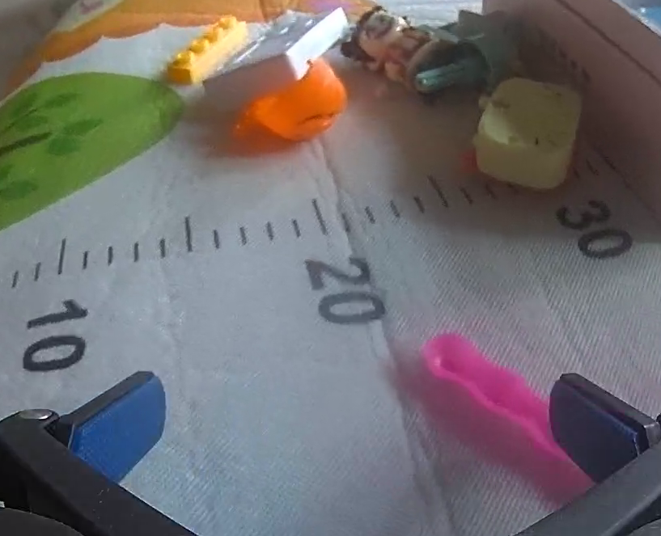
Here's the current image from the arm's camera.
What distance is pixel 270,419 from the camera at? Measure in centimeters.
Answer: 17.5 centimeters
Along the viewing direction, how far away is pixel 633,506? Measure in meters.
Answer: 0.069 meters
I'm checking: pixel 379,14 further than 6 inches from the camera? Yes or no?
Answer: yes
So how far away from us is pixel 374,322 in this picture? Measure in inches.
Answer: 7.8 inches
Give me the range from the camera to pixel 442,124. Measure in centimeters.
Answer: 27.2 centimeters
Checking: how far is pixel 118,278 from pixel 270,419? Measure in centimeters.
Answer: 8.0 centimeters
